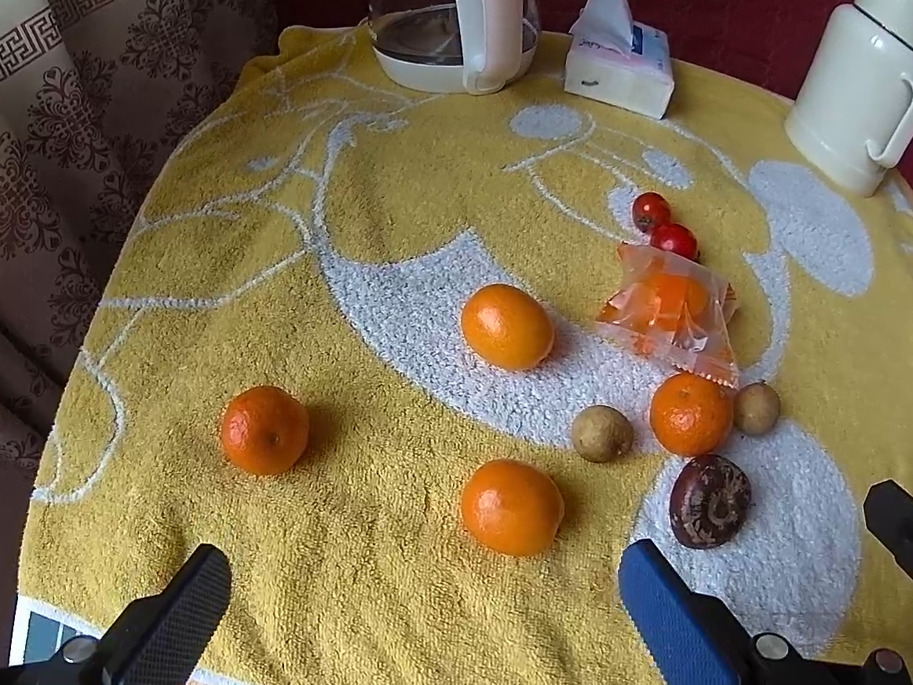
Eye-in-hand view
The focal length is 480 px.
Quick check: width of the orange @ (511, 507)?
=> About 4.1 centimeters
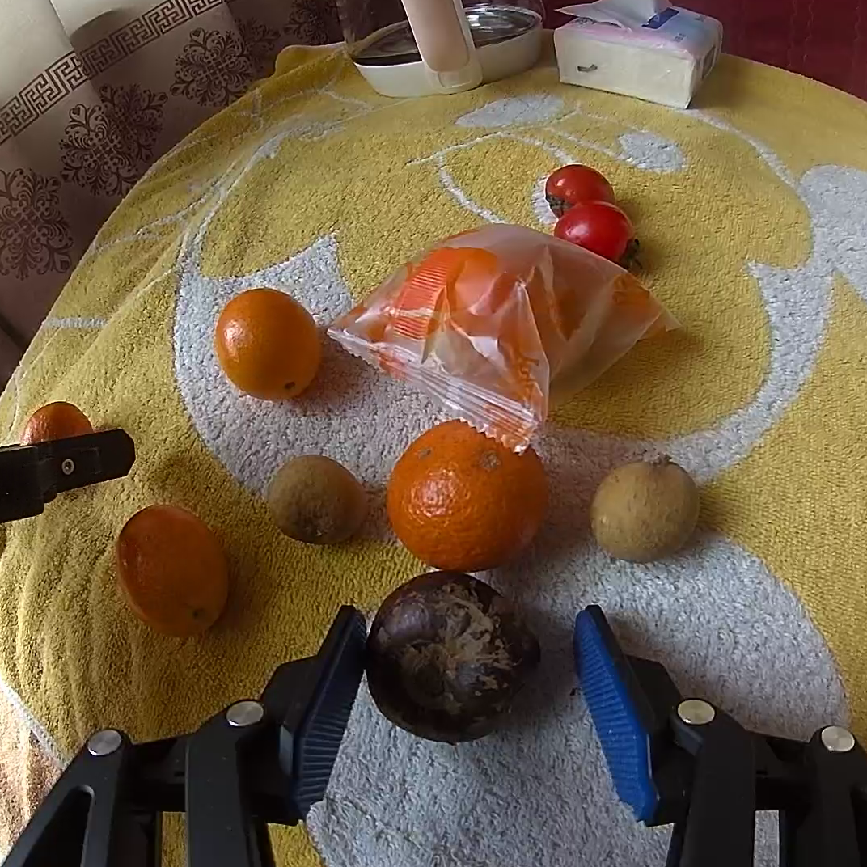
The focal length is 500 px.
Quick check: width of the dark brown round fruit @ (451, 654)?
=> About 3.8 centimeters
